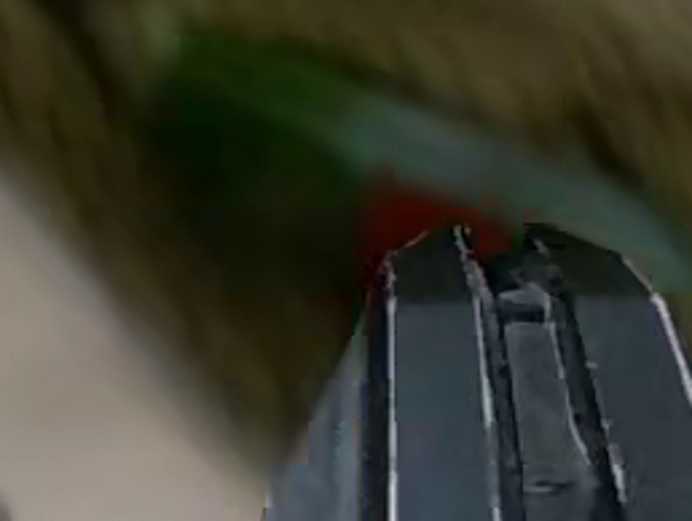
Prompt: From this vantage point, how far off is the surface at [430, 251] in centimeters?
Response: about 8.3 cm

Prompt: How far would I have to move to get from the surface at [435, 245] to the surface at [494, 315] in a straight line in centimeters?
Response: about 1.3 cm

Prompt: At what distance from the camera does the surface at [527, 382] appear in centimeters?
Response: about 6.8 cm

Prompt: Based on this photo, what's the distance between the surface at [527, 382] and the surface at [384, 380] in centimeters?
Response: about 0.9 cm

Prompt: I want to know how far the surface at [462, 312] is from the surface at [430, 251]. Answer in centimeters.
Response: about 1.1 cm

Prompt: distance camera the surface at [519, 433]
Answer in centimeters.
Response: about 6.5 cm

Prompt: please estimate depth for the surface at [384, 380]
Answer in centimeters.
Response: about 6.8 cm

